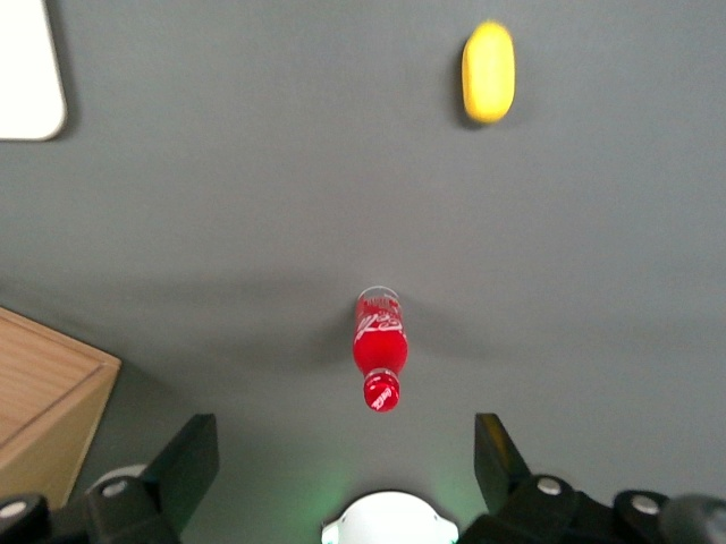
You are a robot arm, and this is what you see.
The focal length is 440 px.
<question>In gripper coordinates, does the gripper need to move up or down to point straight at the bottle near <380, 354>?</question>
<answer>down</answer>
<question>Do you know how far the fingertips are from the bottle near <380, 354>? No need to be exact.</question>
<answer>about 21 cm</answer>
